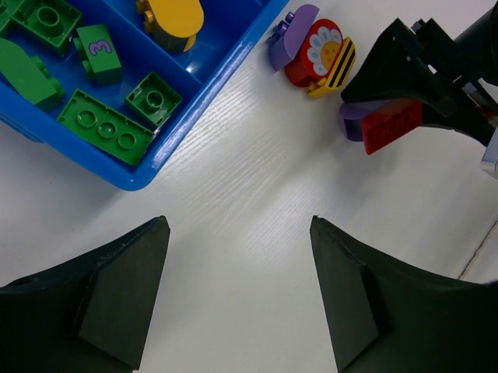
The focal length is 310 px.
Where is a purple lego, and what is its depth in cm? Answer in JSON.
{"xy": [285, 40], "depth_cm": 27.6}
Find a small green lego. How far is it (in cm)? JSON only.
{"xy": [96, 48], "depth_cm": 21.0}
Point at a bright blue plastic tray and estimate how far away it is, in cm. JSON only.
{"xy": [236, 23], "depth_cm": 26.4}
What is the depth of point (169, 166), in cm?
26.5
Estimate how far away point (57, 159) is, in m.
0.232
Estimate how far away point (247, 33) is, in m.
0.202
